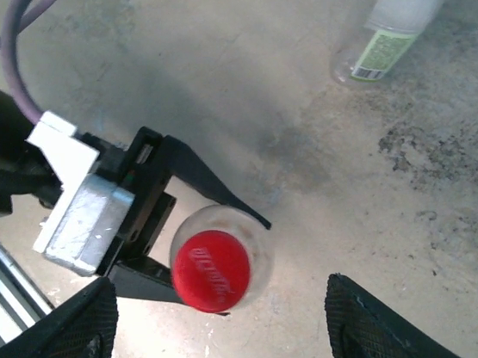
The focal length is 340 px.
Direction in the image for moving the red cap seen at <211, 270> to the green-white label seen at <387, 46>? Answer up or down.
up
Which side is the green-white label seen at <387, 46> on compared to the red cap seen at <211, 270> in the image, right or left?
right
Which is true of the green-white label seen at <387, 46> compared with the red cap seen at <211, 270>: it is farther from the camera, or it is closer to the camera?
farther
